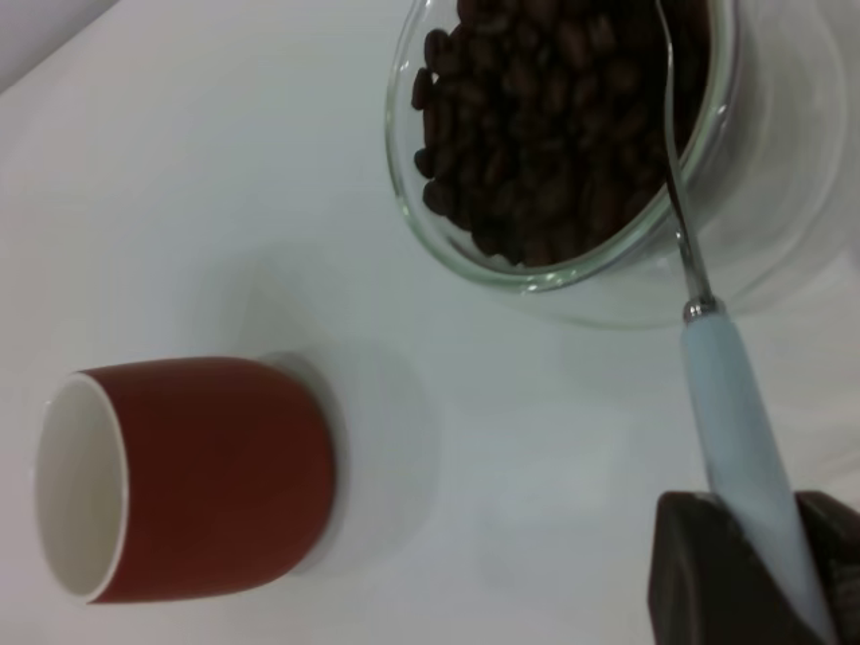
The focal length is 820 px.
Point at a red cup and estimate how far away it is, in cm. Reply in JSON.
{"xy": [186, 469], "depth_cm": 27.6}
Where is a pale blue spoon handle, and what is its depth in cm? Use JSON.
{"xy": [747, 477], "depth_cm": 11.7}
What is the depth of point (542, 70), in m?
0.180
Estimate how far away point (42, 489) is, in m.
0.312
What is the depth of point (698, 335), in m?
0.130
